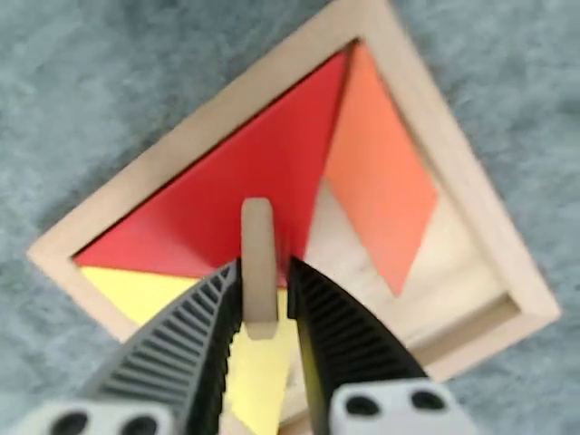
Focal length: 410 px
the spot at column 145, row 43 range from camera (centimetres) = 9
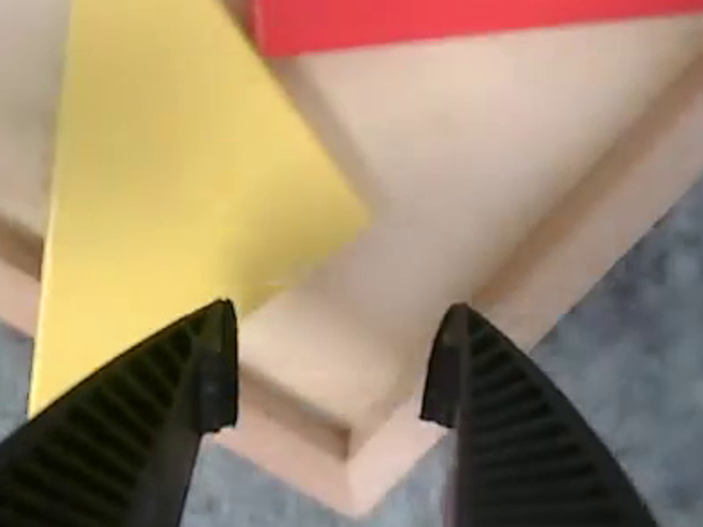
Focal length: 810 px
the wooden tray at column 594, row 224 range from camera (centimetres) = 14
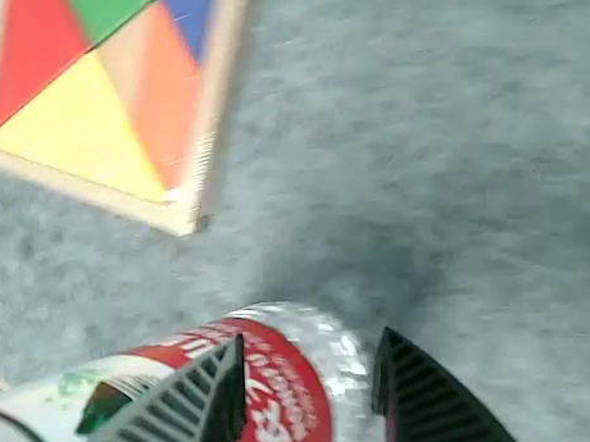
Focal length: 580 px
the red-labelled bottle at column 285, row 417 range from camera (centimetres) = 15
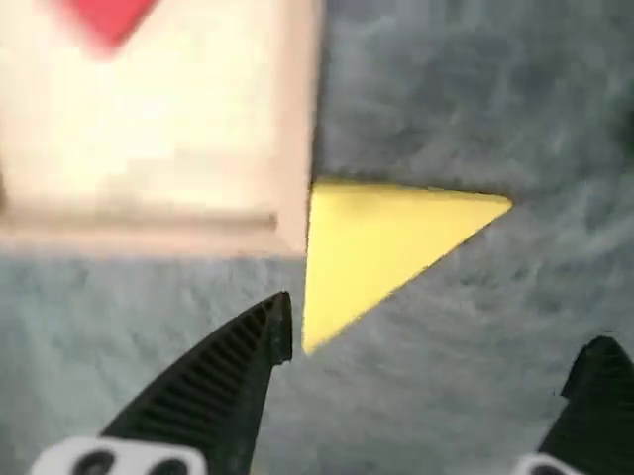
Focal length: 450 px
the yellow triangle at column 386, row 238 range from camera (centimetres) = 16
